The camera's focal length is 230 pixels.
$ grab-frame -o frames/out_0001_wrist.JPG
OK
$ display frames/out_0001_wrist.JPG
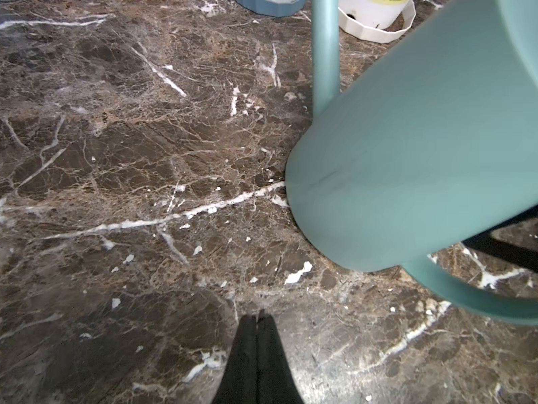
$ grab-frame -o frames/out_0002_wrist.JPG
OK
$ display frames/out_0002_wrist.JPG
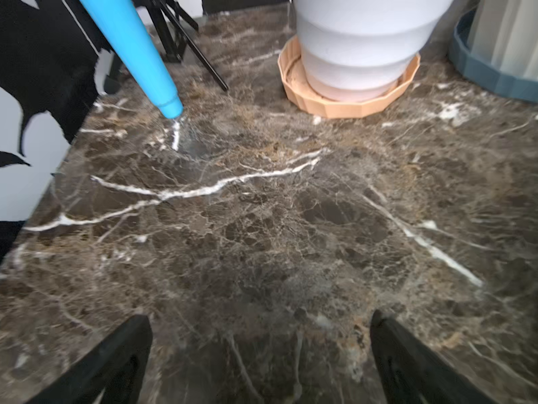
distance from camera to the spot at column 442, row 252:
15.6 centimetres
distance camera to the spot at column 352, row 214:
17.5 centimetres
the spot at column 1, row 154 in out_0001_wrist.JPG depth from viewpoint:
18.1 centimetres
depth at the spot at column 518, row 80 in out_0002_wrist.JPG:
19.8 centimetres
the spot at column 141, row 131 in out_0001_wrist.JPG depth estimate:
21.7 centimetres
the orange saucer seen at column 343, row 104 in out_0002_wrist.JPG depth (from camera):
20.7 centimetres
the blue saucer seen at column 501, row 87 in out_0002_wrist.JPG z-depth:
20.7 centimetres
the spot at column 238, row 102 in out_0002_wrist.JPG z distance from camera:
25.0 centimetres
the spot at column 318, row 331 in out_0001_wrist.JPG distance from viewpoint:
20.0 centimetres
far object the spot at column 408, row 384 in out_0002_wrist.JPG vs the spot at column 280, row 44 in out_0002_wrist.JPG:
the spot at column 280, row 44 in out_0002_wrist.JPG
